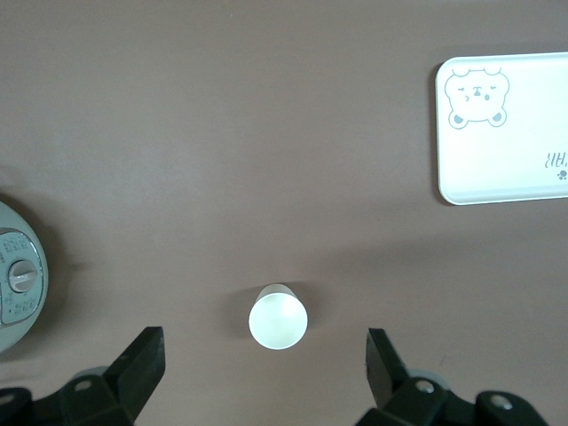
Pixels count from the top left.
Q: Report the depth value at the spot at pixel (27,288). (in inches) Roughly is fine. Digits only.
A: 17
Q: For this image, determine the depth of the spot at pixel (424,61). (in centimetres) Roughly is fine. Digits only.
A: 52
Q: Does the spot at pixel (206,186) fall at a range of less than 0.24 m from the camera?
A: no
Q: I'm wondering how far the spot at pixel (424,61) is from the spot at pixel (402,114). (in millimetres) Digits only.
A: 87
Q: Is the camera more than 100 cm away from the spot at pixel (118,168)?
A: no
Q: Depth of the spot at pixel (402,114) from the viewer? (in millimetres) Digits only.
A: 522
